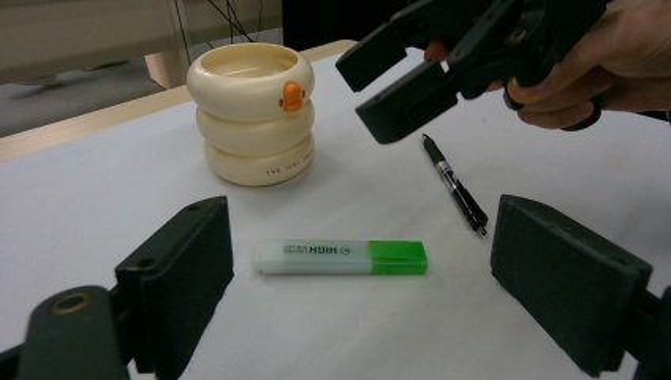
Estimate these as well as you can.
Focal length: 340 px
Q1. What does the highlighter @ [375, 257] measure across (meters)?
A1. 0.022

